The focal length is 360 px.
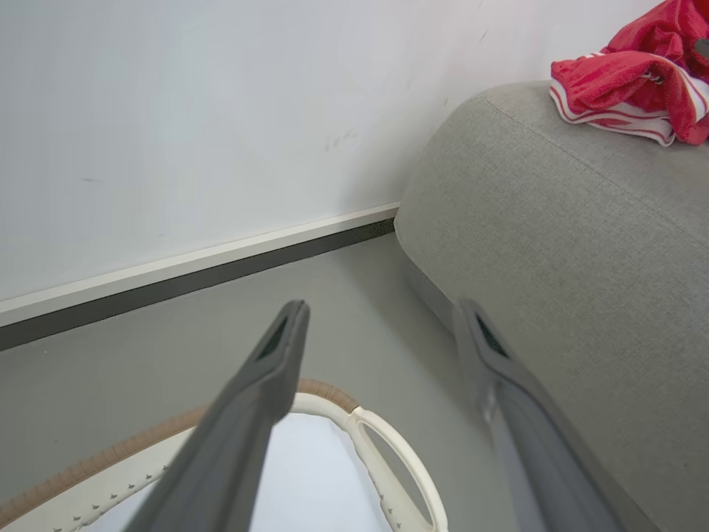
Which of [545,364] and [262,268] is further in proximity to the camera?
[262,268]

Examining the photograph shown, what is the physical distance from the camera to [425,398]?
485 mm

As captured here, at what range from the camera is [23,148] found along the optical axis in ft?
1.039

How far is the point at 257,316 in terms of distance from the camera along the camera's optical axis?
52.2 cm

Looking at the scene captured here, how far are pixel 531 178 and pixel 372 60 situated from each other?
248 mm

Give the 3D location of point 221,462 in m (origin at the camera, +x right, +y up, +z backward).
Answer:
(-0.023, -0.034, -0.062)

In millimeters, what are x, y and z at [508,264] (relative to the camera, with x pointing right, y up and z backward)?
(169, 2, -388)

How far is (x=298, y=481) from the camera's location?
29.6 centimetres

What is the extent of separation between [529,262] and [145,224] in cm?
43.3

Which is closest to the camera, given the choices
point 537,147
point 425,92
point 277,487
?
point 277,487

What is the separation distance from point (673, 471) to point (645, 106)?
34.8 cm

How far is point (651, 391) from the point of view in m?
0.296

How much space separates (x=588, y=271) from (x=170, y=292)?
1.660 ft

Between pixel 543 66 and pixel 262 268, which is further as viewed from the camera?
pixel 543 66

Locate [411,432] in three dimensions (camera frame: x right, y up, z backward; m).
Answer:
(0.073, -0.212, -0.445)

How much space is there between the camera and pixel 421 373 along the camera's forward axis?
1.683 ft

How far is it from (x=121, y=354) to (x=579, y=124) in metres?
0.578

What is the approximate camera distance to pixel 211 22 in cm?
33.6

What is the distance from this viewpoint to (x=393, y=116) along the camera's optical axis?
0.538 metres

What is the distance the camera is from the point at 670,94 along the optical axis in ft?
1.042

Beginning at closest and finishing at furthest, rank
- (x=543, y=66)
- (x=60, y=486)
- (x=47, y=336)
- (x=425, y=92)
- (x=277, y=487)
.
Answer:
(x=60, y=486) → (x=277, y=487) → (x=47, y=336) → (x=425, y=92) → (x=543, y=66)

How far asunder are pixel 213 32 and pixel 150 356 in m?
0.364

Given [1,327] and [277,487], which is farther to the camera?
[1,327]
